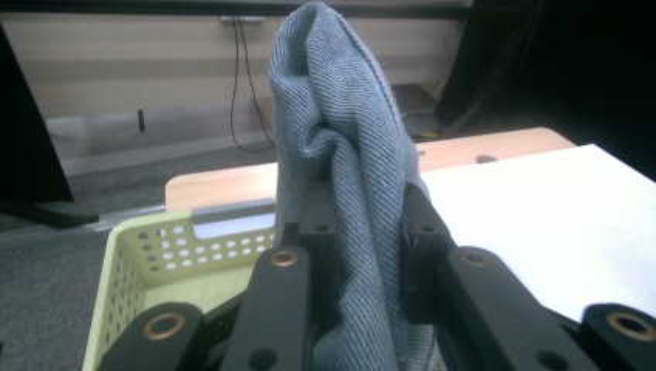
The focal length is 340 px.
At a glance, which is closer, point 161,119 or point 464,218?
point 464,218

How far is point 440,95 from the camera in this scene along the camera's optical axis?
5.826 feet

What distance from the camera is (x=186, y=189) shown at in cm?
47.6

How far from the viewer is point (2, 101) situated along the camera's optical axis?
868mm

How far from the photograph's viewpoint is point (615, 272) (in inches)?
16.74

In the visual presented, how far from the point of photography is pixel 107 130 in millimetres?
1581

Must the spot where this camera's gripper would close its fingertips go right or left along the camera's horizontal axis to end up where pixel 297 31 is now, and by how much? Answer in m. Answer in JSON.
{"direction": "left", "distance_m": 0.019}

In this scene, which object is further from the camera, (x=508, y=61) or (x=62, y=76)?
(x=508, y=61)

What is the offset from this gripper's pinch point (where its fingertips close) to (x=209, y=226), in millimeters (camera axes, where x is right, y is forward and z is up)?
(-125, 211, -32)

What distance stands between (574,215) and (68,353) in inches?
46.81

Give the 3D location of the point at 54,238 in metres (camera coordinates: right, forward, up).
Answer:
(-0.923, 1.123, -0.180)

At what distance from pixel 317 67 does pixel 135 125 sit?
5.972 feet

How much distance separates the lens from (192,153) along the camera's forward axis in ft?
5.034

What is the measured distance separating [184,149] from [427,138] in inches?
47.04

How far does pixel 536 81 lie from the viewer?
135.4 cm

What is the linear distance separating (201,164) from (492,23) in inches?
55.01

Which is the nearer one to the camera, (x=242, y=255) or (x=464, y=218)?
(x=242, y=255)

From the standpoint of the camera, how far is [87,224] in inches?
46.21

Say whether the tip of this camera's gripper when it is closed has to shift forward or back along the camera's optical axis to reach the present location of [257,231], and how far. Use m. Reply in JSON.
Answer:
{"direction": "forward", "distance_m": 0.234}

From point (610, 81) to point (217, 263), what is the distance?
4.258 feet

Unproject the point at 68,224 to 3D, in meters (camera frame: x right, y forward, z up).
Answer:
(-0.889, 1.140, -0.135)

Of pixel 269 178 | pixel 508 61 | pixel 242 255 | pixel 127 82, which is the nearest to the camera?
pixel 242 255

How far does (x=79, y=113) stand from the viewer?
1239 mm

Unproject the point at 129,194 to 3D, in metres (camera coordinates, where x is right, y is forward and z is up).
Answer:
(-0.784, 1.315, -0.033)

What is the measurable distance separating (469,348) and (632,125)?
1.298m

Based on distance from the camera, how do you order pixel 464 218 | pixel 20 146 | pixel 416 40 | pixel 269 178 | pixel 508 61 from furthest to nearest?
pixel 416 40
pixel 508 61
pixel 20 146
pixel 269 178
pixel 464 218

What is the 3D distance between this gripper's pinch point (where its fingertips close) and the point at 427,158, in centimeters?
52.1
